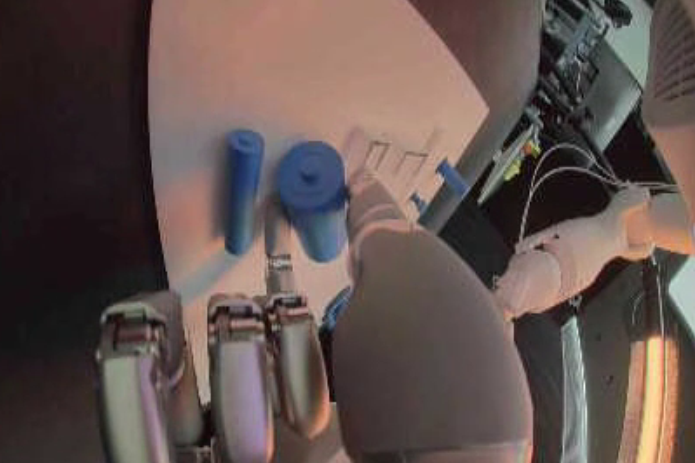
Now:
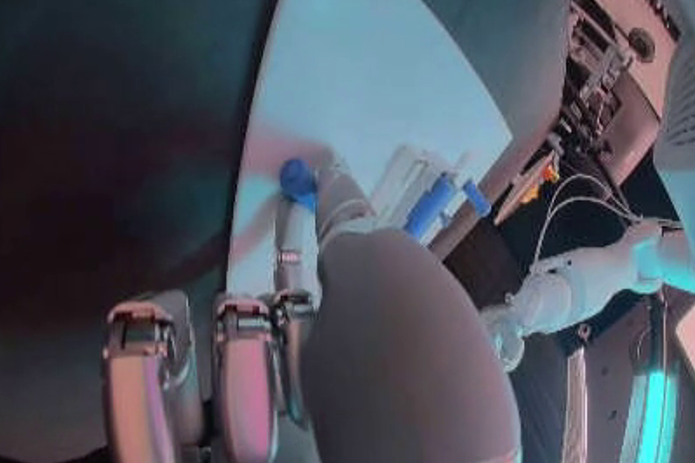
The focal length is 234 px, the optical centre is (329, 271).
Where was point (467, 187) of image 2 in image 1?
[442, 168]
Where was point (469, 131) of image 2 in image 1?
[438, 106]
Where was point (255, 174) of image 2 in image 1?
[177, 183]
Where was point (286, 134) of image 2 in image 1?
[205, 132]
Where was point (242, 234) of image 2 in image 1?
[180, 249]
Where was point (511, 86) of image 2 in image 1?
[482, 54]
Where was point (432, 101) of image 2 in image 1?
[388, 73]
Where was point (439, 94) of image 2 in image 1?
[396, 65]
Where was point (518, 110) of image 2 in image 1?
[492, 82]
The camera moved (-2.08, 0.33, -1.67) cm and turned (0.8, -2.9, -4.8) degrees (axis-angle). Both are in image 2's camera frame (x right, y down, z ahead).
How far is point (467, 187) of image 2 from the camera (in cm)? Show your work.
In image 1: (442, 168)
Lens distortion: too large to triangulate
Depth by eye ~ 25.6 cm
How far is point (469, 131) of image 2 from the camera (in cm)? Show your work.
In image 1: (438, 106)
Lens distortion: too large to triangulate
Depth by eye ~ 18.4 cm
